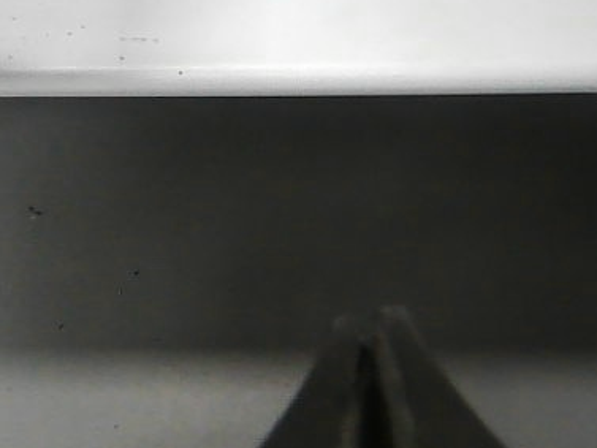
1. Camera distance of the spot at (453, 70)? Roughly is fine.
15 in
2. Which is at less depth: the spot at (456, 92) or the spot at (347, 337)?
the spot at (347, 337)
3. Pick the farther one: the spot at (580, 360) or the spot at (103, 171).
the spot at (103, 171)
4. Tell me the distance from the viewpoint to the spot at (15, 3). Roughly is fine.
17 in
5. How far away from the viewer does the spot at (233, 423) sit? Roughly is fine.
43 in
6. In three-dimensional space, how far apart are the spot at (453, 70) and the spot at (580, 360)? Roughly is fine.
30 in
